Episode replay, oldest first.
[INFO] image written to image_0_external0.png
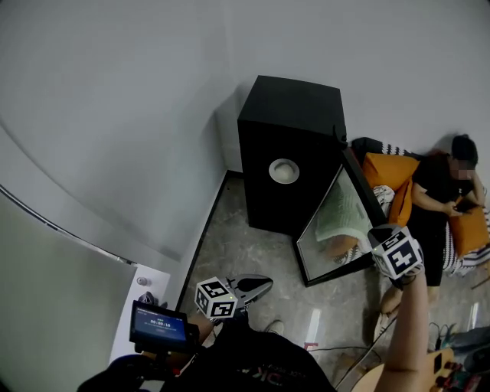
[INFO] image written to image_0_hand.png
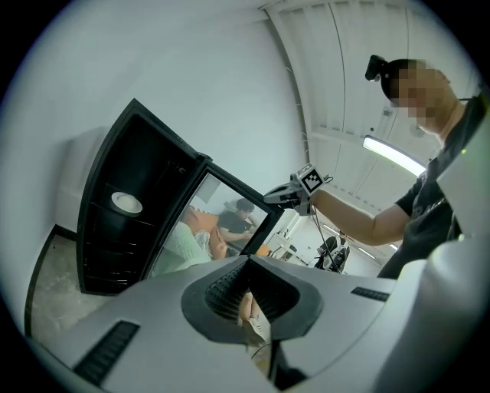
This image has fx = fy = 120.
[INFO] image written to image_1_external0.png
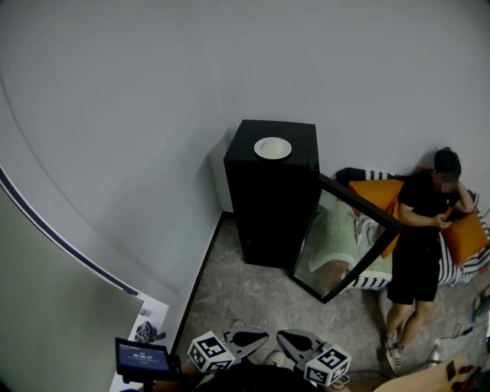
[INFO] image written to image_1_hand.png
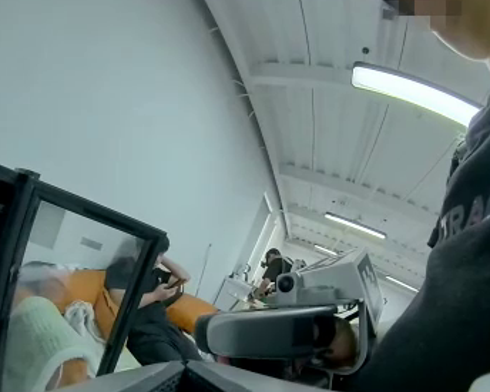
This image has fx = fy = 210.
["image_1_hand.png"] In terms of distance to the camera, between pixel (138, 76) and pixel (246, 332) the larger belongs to pixel (138, 76).
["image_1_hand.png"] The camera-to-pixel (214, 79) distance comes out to 1.92 m.
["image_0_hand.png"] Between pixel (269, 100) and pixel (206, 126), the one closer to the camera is pixel (206, 126).
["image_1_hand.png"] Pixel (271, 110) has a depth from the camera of 2.79 m.
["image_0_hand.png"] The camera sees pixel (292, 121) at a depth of 1.61 m.
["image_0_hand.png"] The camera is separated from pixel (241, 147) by 1.21 m.
